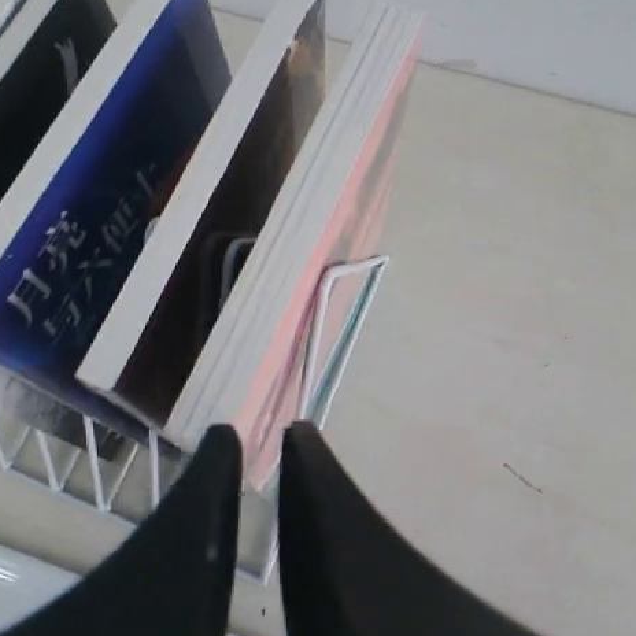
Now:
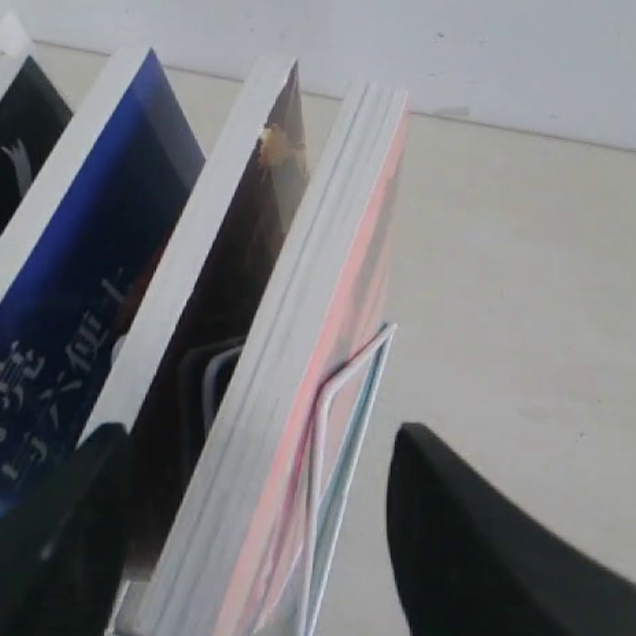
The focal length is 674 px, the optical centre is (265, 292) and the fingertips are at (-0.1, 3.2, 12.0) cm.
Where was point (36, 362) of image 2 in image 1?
[79, 234]
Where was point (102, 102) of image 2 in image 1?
[142, 16]
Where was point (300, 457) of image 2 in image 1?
[302, 329]
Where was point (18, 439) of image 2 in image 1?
[59, 300]
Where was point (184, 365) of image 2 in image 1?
[206, 248]
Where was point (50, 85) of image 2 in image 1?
out of view
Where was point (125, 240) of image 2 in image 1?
[158, 141]
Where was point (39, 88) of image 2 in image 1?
out of view
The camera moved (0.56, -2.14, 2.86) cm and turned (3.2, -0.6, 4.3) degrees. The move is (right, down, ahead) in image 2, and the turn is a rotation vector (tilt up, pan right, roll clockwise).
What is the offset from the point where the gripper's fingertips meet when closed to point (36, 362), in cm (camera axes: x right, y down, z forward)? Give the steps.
Match in image 1: (79, 234)
Lens distortion: small
With the camera's turn undone = (79, 234) rotated by (-3.2, 0.6, -4.3) degrees = (85, 286)
Shift in y = 286 - 362 = -76 px
Pixels from centre = 286 - 292 = -6 px
Depth = (focal length × move down - pixels from centre × move ahead) / shift = (674 × (-2.14) - (-6) × 2.86) / (-76) = (-1442.36 - (-17.16)) / (-76) = -1425.2 / (-76) = 18.8 cm
Right of the camera = (x - centre x) × depth / focal length = (36 - 265) × 18.8 / 674 = -6.4 cm
Down from the camera = (y - centre y) × depth / focal length = (362 - 292) × 18.8 / 674 = 2.0 cm
Offset = (right, down, depth) - fingertips = (-6.4, 2.0, 18.8) - (-0.1, 3.2, 12.0) = (-6.3, -1.2, 6.8) cm
Is that point where the fingertips would close? no
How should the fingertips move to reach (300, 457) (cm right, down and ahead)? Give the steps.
Match in image 1: (302, 329)
Lens distortion: small
With the camera's turn undone = (302, 329) rotated by (-3.2, 0.6, -4.3) degrees = (313, 364)
Shift in y = 364 - 457 = -93 px
Pixels from centre = 364 - 292 = 72 px
Depth = (focal length × move down - pixels from centre × move ahead) / shift = (674 × (-2.14) - 72 × 2.86) / (-93) = (-1442.36 - 205.92) / (-93) = -1648.28 / (-93) = 17.7 cm
Right of the camera = (x - centre x) × depth / focal length = (300 - 265) × 17.7 / 674 = 0.9 cm
Down from the camera = (y - centre y) × depth / focal length = (457 - 292) × 17.7 / 674 = 4.3 cm
Offset = (right, down, depth) - fingertips = (0.9, 4.3, 17.7) - (-0.1, 3.2, 12.0) = (1.0, 1.1, 5.7) cm
Is that point where the fingertips would close? no
